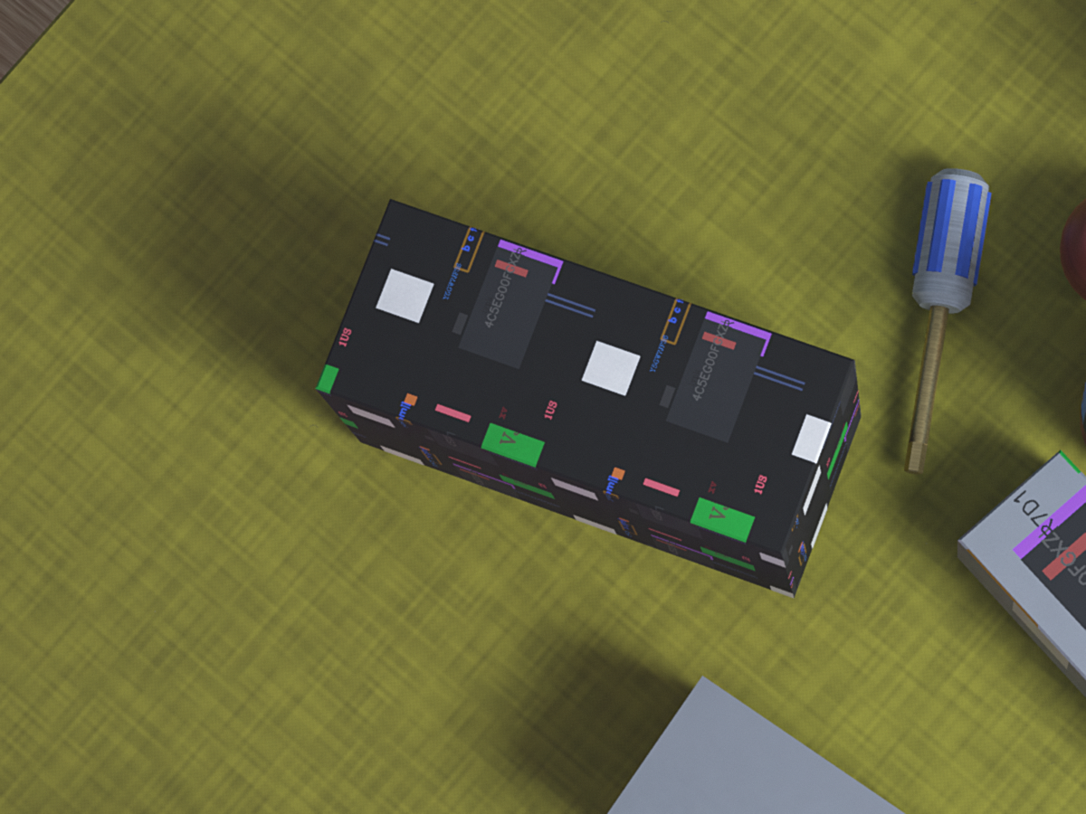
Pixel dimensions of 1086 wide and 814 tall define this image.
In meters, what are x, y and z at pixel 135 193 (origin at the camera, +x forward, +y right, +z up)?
(1.281, -0.144, 0.076)

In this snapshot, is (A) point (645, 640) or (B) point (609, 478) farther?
(A) point (645, 640)

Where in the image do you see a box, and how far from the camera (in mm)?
(593,397), 1152 mm

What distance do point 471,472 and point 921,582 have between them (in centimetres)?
15.6

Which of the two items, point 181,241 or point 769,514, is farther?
point 181,241

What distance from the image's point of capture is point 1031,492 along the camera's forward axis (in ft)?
3.898

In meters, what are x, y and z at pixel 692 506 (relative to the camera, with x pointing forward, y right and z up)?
(1.141, 0.047, -0.031)

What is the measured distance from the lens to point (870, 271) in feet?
4.090

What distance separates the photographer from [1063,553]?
1183 millimetres

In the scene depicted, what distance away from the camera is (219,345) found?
126.7cm

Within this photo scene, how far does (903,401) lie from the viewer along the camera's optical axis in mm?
1236

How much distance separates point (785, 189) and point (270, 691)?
248 millimetres

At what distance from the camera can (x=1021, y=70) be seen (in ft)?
4.117

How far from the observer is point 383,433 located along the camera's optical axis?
1208 mm

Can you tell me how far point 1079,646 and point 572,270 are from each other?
205 millimetres

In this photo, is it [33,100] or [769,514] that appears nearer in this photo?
[769,514]

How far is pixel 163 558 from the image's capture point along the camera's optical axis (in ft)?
4.113

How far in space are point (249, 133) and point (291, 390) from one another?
0.095 m
